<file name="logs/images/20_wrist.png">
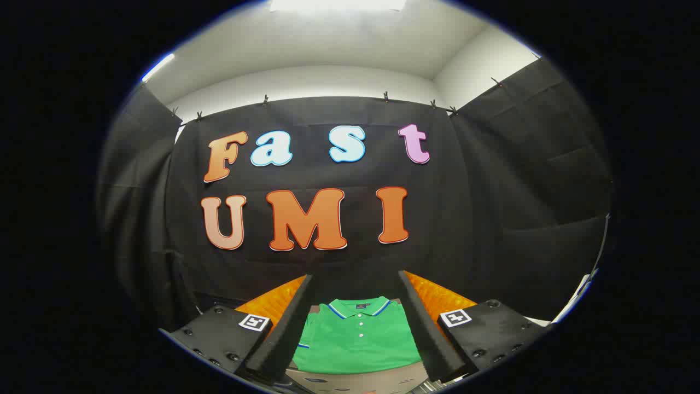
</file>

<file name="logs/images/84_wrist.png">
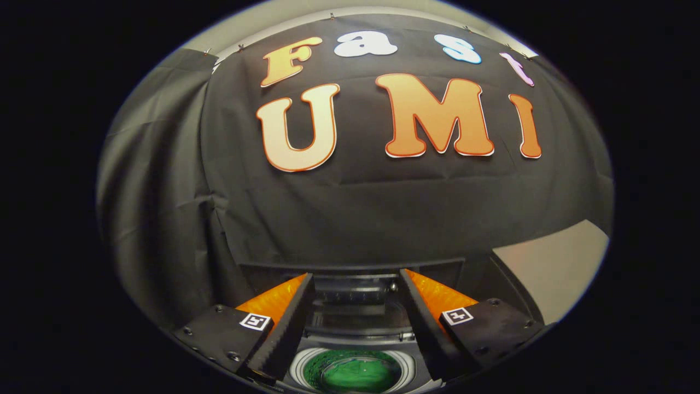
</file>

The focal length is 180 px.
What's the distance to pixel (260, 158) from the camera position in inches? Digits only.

23.1

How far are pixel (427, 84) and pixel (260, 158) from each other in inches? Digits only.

26.6

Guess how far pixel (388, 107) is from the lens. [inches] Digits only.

18.5

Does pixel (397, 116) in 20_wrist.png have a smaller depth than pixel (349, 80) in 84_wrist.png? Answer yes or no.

No

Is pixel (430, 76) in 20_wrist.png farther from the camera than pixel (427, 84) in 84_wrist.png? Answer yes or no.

Yes

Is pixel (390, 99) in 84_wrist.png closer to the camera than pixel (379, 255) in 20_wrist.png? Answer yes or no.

Yes

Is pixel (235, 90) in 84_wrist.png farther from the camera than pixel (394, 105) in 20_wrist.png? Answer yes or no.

No

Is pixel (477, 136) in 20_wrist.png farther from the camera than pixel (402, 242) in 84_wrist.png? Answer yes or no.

Yes

